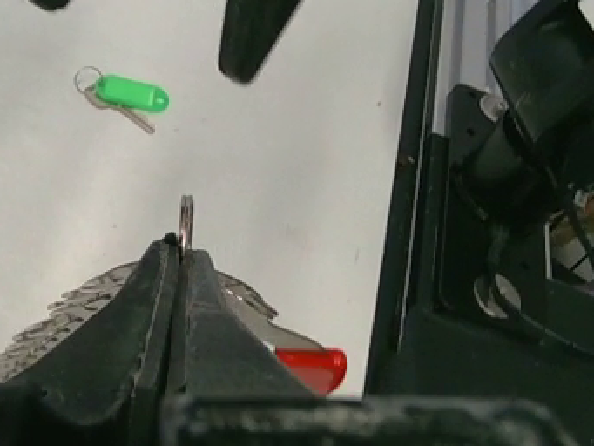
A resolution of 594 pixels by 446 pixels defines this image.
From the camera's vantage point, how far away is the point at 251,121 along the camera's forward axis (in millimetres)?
454

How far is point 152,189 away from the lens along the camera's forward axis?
1.311 feet

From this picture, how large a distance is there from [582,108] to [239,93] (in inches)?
8.35

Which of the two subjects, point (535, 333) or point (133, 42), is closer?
point (535, 333)

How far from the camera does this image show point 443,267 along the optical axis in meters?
0.43

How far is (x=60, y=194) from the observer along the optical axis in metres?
0.38

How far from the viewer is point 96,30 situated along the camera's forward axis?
455 millimetres

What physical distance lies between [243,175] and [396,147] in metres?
0.12

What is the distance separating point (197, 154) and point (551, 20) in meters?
0.21

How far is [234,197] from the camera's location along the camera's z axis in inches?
16.38

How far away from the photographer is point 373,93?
50.7 cm

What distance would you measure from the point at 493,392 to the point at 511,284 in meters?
0.07

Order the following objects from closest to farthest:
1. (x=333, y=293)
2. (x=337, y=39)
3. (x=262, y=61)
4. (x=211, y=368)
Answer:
(x=211, y=368) < (x=262, y=61) < (x=333, y=293) < (x=337, y=39)

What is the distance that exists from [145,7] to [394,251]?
0.810 ft

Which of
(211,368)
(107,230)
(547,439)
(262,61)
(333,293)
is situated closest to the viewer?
(547,439)

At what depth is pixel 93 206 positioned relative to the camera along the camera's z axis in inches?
14.95

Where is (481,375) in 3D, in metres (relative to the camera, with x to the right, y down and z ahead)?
(0.101, 0.084, 0.405)

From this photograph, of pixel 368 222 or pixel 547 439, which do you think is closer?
pixel 547 439

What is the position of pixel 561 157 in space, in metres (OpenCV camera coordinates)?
(0.140, -0.036, 0.386)

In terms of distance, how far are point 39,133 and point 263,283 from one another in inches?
6.36

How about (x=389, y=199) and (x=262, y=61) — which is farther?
(x=389, y=199)

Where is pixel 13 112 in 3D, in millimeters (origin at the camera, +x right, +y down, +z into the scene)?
(-173, -67, 397)

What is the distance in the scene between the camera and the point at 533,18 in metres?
0.38
